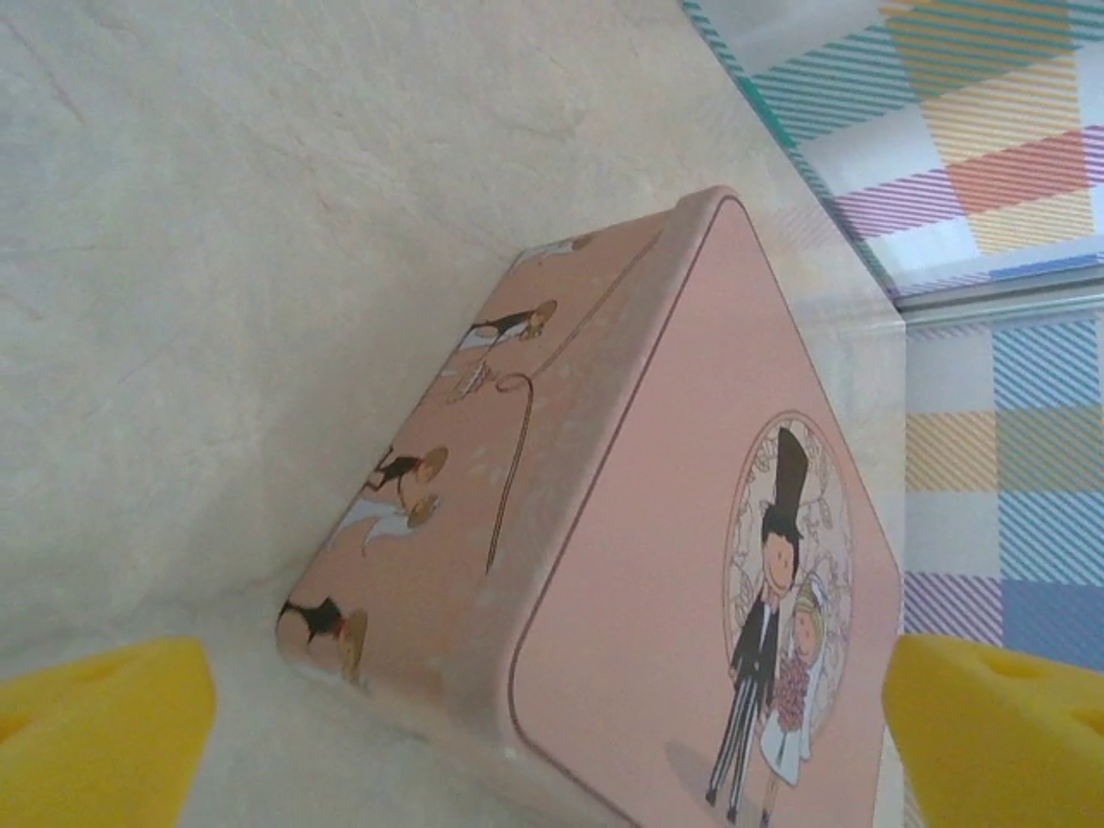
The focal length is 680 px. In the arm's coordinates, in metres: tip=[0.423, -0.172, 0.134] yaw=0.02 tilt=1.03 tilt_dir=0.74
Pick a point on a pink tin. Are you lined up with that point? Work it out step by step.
Pink tin: pixel (558, 585)
Spot straight below the gripper: (182, 607)
Offset right in the picture ≈ 0.036 m
Offset up in the picture ≈ 0.007 m
Picture right, in the arm's axes = (cos(yaw), sin(yaw)) = (cos(0.02), sin(0.02)) = (1.000, 0.020)
Picture up, in the arm's axes = (-sin(yaw), cos(yaw)) = (-0.020, 1.000)
Move = offset right × picture right + offset up × picture up = 0.036 × (1.000, 0.020) + 0.007 × (-0.020, 1.000) = (0.036, 0.008) m
New position = tip + move = (0.423, -0.172) + (0.036, 0.008) = (0.459, -0.164) m
Distance to move = √(0.036² + 0.008²) = 0.037 m
Lined up (within 0.02 m)? 0.037 ≥ 0.02, so no
